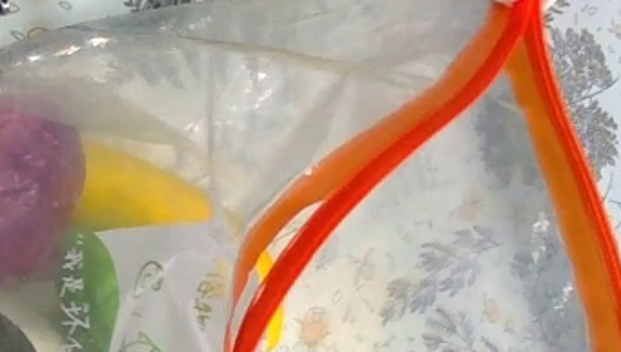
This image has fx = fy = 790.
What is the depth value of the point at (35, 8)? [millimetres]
345
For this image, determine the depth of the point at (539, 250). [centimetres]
51.8
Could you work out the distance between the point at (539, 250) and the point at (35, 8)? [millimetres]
342
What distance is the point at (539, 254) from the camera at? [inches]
20.4
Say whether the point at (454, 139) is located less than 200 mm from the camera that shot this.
No.
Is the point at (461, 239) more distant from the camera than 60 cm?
No.
